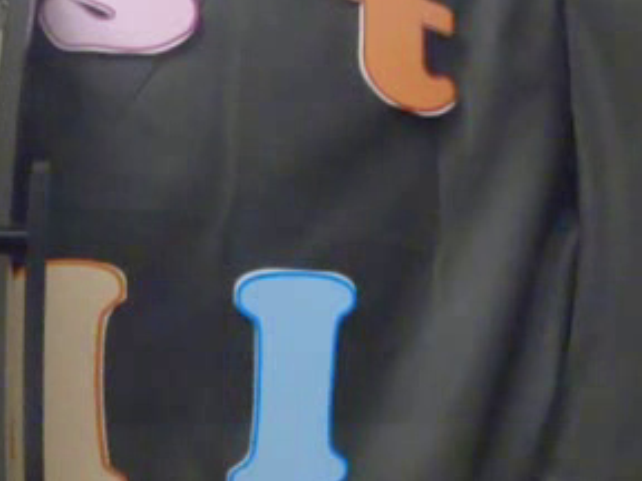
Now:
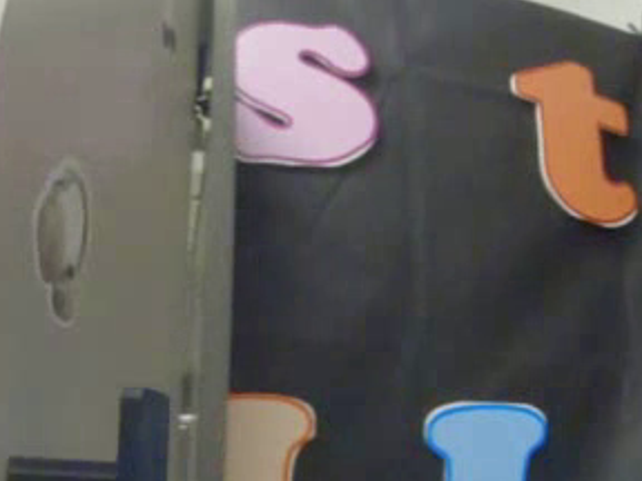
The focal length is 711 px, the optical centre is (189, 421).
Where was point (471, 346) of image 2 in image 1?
[282, 219]
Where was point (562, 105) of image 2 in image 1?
[387, 5]
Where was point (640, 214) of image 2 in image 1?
[459, 106]
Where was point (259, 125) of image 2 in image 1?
[82, 17]
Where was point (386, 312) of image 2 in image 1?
[195, 189]
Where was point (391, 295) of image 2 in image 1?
[200, 172]
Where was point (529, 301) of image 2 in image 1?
[341, 180]
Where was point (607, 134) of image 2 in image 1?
[431, 33]
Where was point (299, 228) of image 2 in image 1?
[113, 108]
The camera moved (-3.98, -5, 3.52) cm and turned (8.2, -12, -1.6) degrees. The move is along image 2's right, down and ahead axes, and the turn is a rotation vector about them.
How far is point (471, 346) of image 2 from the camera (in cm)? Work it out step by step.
Same point in image 1: (282, 219)
Lens distortion: too large to triangulate
Estimated depth ≈ 75.6 cm
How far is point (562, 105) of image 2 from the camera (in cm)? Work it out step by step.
Same point in image 1: (387, 5)
Lens distortion: too large to triangulate
Estimated depth ≈ 76.9 cm
